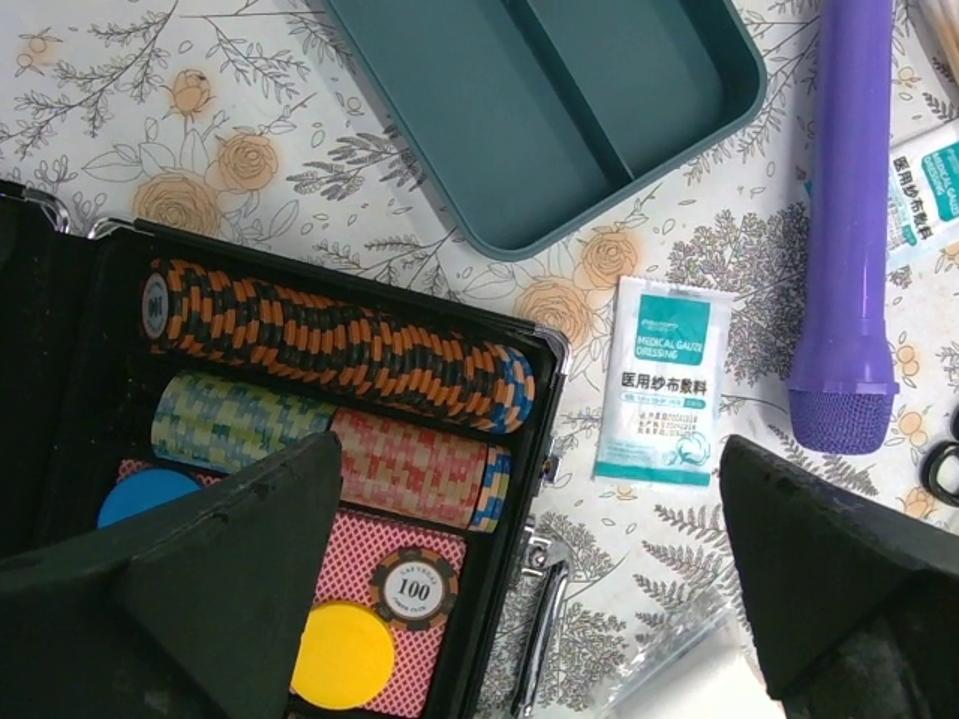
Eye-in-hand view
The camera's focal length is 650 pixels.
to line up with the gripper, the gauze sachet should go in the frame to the left.
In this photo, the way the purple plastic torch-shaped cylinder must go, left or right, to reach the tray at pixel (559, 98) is left.
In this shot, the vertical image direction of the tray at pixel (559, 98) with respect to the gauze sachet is up.
